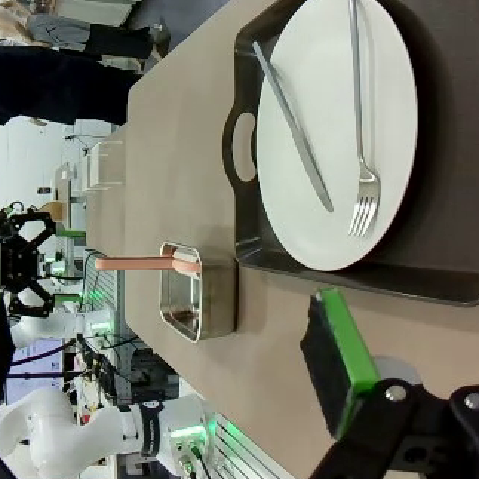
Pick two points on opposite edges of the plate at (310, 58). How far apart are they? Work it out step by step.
Real size ≈ 23.0 cm
Edges: (321, 269), (349, 18)
Apparent size = √((349 − 321)² + (269 − 18)²) = 253 px
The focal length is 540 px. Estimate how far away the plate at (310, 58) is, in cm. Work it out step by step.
Distance from the camera = focal length × real size / apparent size = 540 × 23.0 / 253 = 49.1 cm
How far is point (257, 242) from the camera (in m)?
0.633
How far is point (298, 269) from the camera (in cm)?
53.1
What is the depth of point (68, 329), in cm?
225.6
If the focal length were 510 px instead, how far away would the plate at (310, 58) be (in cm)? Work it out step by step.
Distance from the camera = focal length × real size / apparent size = 510 × 23.0 / 253 = 46.4 cm
